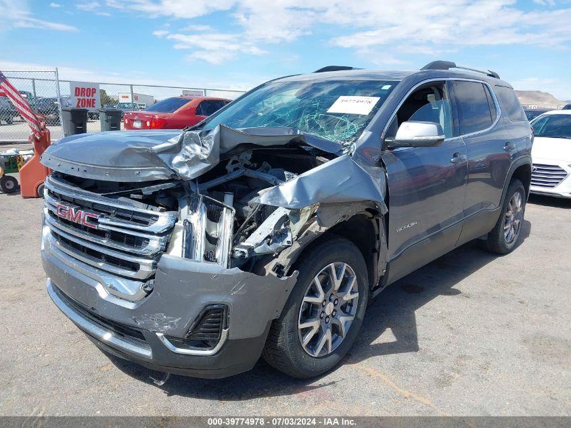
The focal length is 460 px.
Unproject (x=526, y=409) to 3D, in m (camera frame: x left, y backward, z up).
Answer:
(-1.41, -2.71, -1.14)

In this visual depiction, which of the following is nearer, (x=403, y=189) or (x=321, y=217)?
(x=321, y=217)

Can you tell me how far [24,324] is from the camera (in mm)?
3464

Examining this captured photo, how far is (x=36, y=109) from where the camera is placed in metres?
15.9

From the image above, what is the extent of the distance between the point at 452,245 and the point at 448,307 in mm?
564

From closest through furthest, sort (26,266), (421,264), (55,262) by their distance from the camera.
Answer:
(55,262) < (421,264) < (26,266)

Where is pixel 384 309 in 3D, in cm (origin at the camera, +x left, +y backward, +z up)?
(-85, -396, -81)

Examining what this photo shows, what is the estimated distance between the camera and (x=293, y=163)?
3006 mm

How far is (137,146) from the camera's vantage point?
2.65 meters

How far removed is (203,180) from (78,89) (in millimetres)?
16262

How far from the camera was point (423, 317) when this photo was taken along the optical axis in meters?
3.85

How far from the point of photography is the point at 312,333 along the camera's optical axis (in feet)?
9.18

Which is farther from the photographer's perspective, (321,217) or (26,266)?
(26,266)

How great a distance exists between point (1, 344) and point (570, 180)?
8.59 metres

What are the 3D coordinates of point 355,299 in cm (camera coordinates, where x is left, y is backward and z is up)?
(-47, -312, -58)

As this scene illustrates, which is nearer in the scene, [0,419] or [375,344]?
[0,419]

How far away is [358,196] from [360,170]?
21cm

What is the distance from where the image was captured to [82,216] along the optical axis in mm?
2644

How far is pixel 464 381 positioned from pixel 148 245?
2149mm

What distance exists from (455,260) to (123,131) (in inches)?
151

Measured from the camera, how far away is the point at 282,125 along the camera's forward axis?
367 cm

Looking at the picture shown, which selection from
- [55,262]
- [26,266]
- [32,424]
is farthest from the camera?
[26,266]

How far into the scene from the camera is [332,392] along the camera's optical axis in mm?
2809
